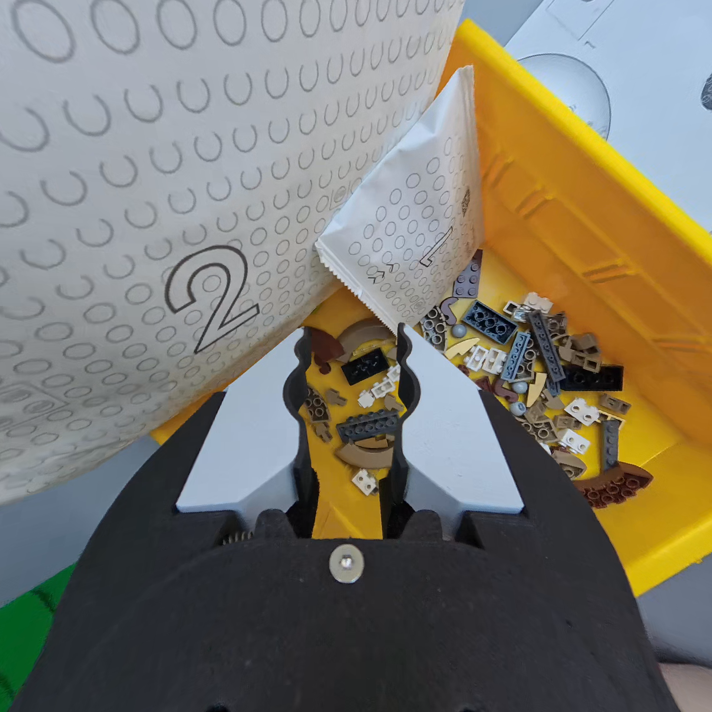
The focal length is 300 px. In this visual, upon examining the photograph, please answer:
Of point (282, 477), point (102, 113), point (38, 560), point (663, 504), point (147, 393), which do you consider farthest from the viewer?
point (38, 560)

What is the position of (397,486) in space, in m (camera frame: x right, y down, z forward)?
(0.011, 0.034, 0.077)

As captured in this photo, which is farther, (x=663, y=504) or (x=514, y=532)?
(x=663, y=504)

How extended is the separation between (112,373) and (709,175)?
31.2 cm

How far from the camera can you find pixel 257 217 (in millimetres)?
83

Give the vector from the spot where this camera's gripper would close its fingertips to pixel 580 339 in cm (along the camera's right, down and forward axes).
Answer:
(14.1, 0.4, 3.4)

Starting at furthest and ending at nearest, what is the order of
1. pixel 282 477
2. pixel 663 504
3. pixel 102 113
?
1. pixel 663 504
2. pixel 282 477
3. pixel 102 113

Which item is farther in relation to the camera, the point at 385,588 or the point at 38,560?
the point at 38,560

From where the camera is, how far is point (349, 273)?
13.3cm

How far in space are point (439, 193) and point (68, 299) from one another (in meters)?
0.130

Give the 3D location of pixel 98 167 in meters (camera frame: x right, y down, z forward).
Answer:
(-0.044, -0.032, 0.051)

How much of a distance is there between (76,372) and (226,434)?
0.138ft

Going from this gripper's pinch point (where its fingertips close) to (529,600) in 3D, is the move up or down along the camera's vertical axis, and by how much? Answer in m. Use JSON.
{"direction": "down", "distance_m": 0.052}

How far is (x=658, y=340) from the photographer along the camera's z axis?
14.5 centimetres

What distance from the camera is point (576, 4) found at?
6.92 inches

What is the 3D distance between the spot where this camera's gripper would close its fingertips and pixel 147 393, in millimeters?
91

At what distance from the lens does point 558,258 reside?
0.155m

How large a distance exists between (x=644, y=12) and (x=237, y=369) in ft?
0.984

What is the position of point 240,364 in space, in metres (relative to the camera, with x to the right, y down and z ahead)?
(-0.056, 0.004, 0.144)

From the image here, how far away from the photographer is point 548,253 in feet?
0.519

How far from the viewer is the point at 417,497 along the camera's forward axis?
0.071m

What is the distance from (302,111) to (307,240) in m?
0.041

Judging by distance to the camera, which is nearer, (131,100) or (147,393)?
(131,100)

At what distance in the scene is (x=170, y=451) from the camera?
0.245ft

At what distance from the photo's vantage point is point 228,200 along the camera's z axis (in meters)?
0.073

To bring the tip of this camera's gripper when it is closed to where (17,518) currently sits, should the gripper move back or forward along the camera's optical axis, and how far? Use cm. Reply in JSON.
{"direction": "forward", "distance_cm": 8.0}

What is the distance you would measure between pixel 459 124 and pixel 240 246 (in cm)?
9.8
